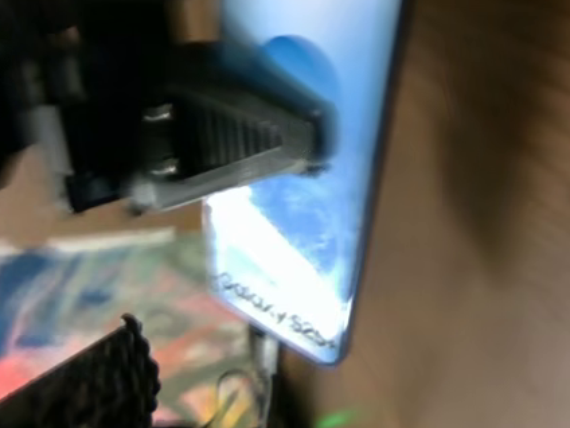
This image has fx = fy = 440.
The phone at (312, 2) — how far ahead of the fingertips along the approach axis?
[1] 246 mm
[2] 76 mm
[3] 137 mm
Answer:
2
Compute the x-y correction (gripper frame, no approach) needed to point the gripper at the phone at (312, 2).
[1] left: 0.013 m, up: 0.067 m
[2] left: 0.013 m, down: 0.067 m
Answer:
1
